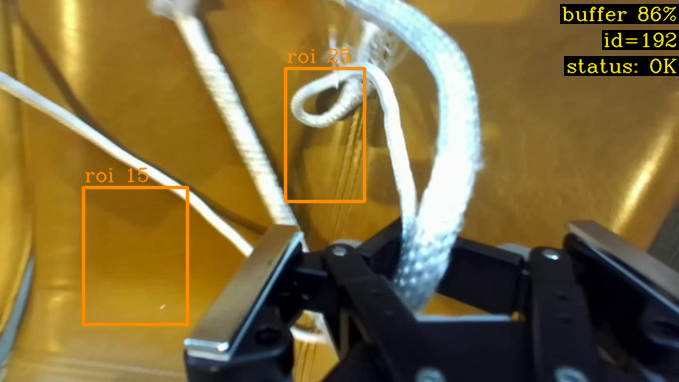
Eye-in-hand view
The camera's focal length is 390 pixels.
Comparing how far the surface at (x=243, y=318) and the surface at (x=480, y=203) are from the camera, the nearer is the surface at (x=243, y=318).
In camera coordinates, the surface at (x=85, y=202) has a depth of 273 mm.
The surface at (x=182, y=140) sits 262 mm from the camera.
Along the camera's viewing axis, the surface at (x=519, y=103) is 251 mm out.
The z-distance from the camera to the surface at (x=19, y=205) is 273 mm.
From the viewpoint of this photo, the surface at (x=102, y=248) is 283 mm away.
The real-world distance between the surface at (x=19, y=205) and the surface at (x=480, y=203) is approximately 322 mm.
